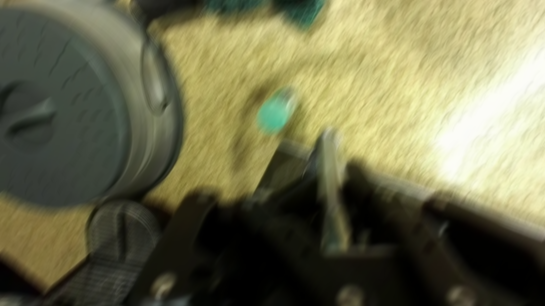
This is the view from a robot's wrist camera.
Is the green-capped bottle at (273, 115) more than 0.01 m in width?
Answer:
Yes.
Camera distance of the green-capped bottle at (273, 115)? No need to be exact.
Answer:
0.24 m.
